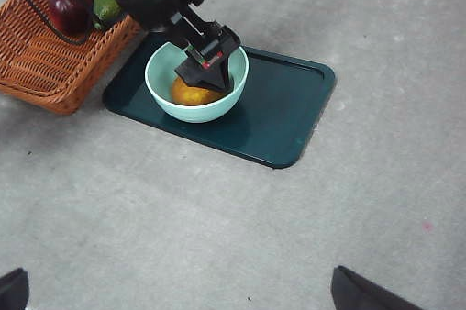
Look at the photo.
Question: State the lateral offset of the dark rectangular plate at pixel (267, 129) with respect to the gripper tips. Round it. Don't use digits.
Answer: Right: four inches

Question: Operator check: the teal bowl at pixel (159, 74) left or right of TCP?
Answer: Left

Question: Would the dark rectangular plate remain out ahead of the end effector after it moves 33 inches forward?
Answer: Nope

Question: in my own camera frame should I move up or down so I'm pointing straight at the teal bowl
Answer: Up

